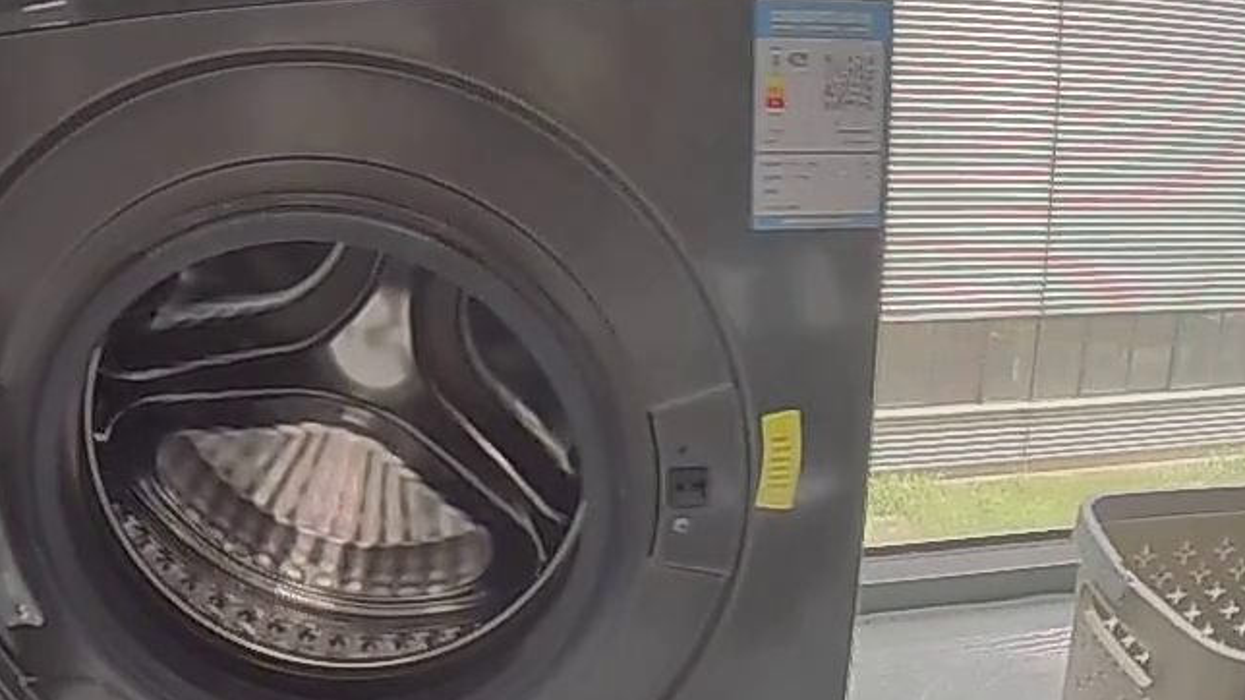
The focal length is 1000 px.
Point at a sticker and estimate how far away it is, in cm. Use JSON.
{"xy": [822, 57], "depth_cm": 45.2}
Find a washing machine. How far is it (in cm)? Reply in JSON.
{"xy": [345, 169], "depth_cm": 45.0}
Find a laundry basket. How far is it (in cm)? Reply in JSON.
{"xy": [1209, 571], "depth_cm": 77.2}
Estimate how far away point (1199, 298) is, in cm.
123.0
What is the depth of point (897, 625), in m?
1.23
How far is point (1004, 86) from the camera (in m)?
1.11
